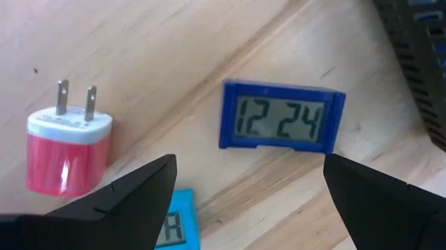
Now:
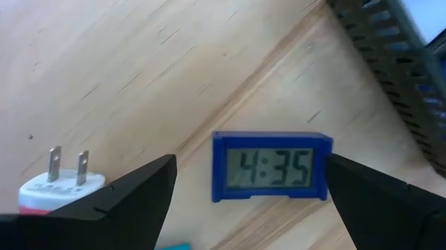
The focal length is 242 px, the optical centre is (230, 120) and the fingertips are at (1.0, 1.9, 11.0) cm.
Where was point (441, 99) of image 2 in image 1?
out of view
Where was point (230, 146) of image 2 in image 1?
[241, 94]
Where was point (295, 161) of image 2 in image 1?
[305, 114]
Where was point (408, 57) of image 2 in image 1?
[433, 13]
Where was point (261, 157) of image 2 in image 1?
[271, 108]
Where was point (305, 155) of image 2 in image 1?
[315, 110]
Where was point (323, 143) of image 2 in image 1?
[335, 98]
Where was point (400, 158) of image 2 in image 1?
[401, 124]
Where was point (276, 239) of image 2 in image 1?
[276, 191]
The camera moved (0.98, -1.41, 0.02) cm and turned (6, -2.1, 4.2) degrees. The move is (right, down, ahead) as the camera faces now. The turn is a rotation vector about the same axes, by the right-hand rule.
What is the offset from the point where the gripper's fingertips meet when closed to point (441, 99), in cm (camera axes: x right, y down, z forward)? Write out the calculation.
In image 1: out of view, so can't triangulate
Depth by eye: about 9.2 cm
Right of the camera: about 8.2 cm
Down from the camera: about -0.8 cm
Offset = (right, down, depth) - fingertips = (8.2, -0.8, 9.2) - (1.0, 1.9, 11.0) = (7.2, -2.7, -1.8) cm
If I closed now, would that point be between the fingertips? no
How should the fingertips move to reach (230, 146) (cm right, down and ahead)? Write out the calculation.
In image 1: (241, 94)
Lens distortion: small
Corrected for the turn = (241, 94) rotated by (-6, 2.1, -4.2) degrees = (249, 118)
Shift in y = 118 - 146 = -28 px
Pixels from centre = 118 - 120 = -2 px
Depth = (focal length * move down - pixels from centre * move ahead) / shift = (242 * (-1.41) - (-2) * 0.02) / (-28) = (-341.22 - (-0.04)) / (-28) = -341.18 / (-28) = 12.2 cm
Right of the camera = (x - centre x) * depth / focal length = (230 - 230) * 12.2 / 242 = 0.0 cm
Down from the camera = (y - centre y) * depth / focal length = (146 - 120) * 12.2 / 242 = 1.3 cm
Offset = (right, down, depth) - fingertips = (0.0, 1.3, 12.2) - (1.0, 1.9, 11.0) = (-1.0, -0.6, 1.2) cm
If I closed now, would that point be between the fingertips? maybe
